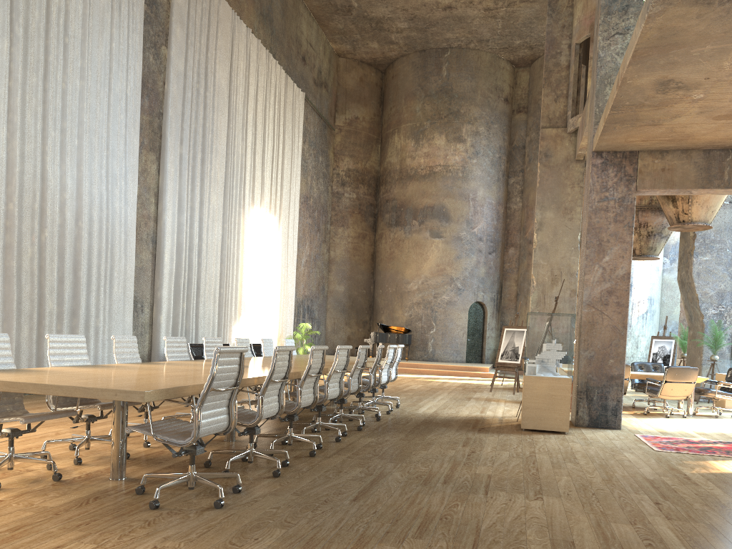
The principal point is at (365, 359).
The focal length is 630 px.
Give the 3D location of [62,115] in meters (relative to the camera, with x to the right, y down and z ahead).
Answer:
(-4.66, -3.75, 9.65)

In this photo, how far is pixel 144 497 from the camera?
414cm

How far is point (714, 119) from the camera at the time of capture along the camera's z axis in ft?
24.0

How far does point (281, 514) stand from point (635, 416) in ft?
27.7

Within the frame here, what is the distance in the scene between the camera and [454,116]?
22465mm

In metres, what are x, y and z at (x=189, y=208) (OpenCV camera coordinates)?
(-3.79, -3.25, 13.50)

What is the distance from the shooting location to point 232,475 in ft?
14.1

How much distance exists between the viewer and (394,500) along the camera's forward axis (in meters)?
4.36

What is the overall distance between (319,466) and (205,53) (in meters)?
11.8

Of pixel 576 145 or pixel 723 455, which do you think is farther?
pixel 576 145

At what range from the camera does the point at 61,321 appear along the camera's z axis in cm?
981

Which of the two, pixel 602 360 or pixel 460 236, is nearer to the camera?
pixel 602 360

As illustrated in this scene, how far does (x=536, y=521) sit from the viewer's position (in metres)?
4.02

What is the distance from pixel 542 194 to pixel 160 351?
32.2ft

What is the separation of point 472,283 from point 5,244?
16.7 meters

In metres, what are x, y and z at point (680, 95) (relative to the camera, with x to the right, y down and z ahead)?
(3.34, -2.81, 6.68)

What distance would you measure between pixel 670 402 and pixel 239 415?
11688 millimetres

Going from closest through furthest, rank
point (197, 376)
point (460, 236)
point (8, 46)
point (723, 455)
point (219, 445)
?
point (197, 376), point (219, 445), point (723, 455), point (8, 46), point (460, 236)

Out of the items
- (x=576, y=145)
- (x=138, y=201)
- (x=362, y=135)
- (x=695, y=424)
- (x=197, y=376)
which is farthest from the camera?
(x=362, y=135)

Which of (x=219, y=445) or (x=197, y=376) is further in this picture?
(x=219, y=445)

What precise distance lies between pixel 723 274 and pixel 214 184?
463 inches

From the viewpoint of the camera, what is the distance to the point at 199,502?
4087 millimetres

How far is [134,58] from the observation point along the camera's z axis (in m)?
11.2
